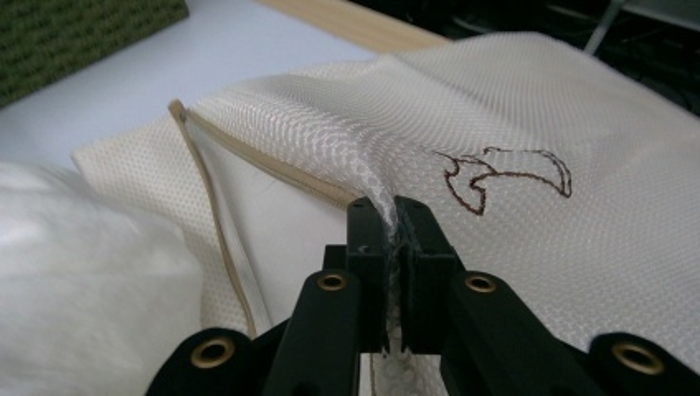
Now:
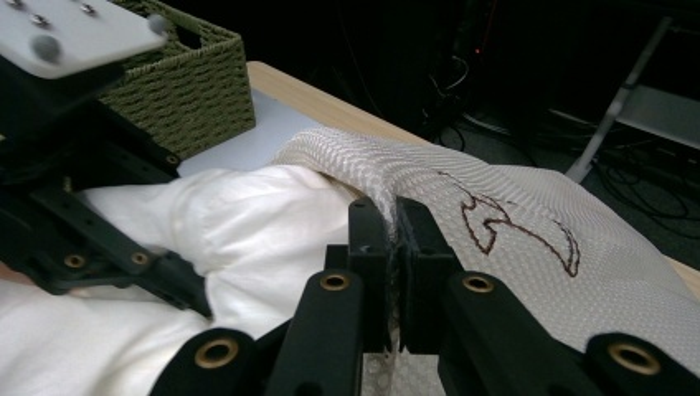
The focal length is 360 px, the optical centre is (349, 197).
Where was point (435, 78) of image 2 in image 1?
out of view
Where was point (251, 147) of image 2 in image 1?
[183, 40]
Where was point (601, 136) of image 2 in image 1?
[604, 29]
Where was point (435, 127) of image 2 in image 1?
hidden
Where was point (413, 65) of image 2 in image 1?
out of view
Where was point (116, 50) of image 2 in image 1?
out of view
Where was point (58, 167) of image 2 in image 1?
out of view
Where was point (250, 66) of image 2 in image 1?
out of view
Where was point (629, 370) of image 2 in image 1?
on the gripper
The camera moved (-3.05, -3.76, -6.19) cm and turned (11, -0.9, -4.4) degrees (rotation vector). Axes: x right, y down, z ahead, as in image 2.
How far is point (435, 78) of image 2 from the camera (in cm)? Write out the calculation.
In image 1: out of view, so can't triangulate
Estimated depth ≈ 157.6 cm
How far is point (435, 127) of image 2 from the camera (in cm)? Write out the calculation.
In image 1: hidden, so can't triangulate
Estimated depth ≈ 171.5 cm
